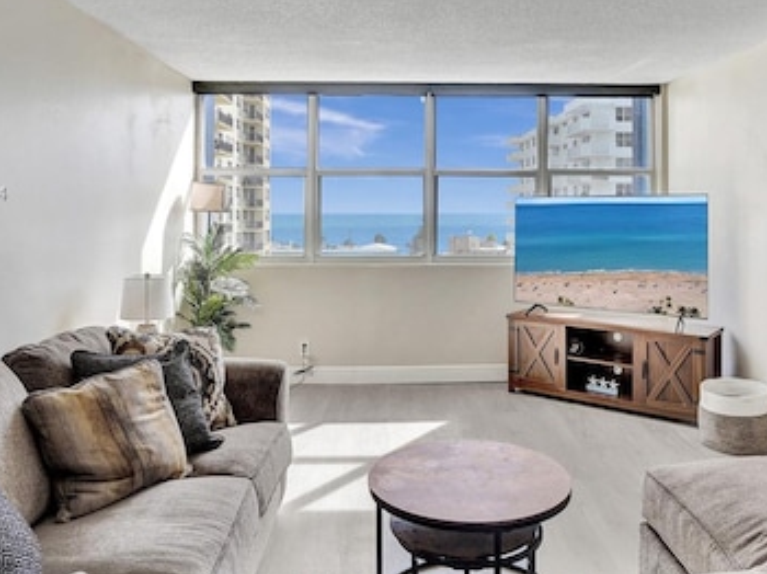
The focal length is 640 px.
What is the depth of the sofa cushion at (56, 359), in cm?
223.8
